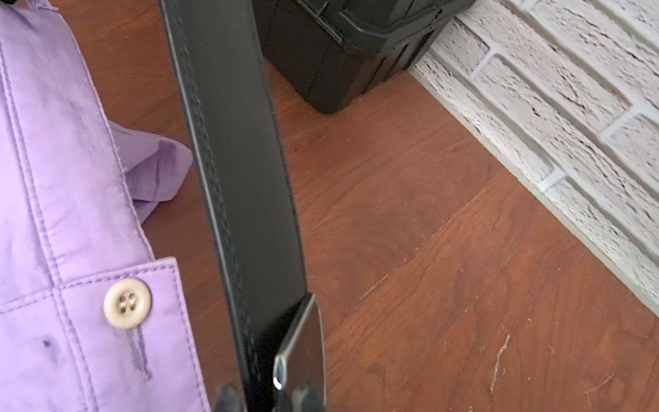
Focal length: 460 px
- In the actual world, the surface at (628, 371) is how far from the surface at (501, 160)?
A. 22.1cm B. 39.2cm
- A.
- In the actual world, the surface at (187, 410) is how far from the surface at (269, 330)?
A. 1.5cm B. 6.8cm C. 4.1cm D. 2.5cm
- C.
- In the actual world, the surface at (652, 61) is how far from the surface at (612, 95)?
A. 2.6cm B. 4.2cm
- B.
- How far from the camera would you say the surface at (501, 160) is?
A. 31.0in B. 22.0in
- B.
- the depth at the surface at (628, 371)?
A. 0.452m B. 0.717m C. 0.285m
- A.
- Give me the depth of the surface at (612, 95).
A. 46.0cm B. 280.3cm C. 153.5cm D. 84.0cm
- A.
